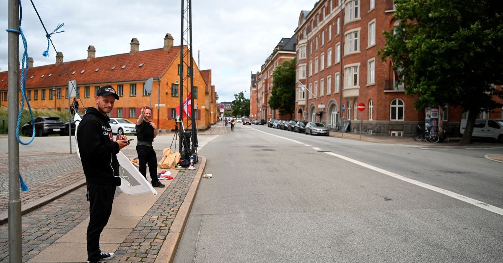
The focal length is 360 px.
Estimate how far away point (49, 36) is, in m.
3.58
